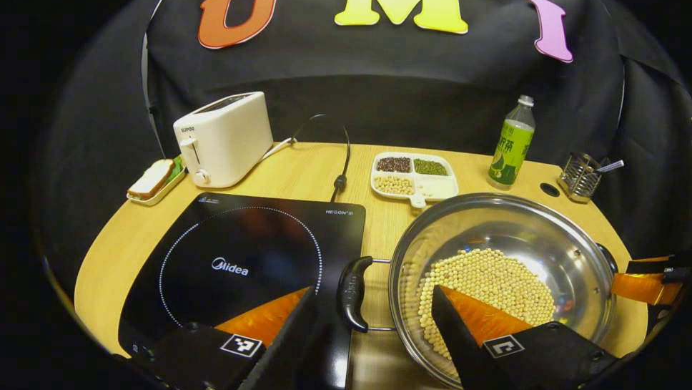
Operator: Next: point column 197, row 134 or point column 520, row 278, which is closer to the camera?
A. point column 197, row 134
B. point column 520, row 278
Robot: B. point column 520, row 278
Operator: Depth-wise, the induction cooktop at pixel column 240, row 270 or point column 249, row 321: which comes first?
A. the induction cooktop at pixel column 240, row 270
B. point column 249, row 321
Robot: B. point column 249, row 321
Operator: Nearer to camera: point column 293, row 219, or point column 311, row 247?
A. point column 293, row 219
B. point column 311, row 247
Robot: B. point column 311, row 247
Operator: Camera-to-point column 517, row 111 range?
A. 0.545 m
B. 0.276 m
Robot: B. 0.276 m
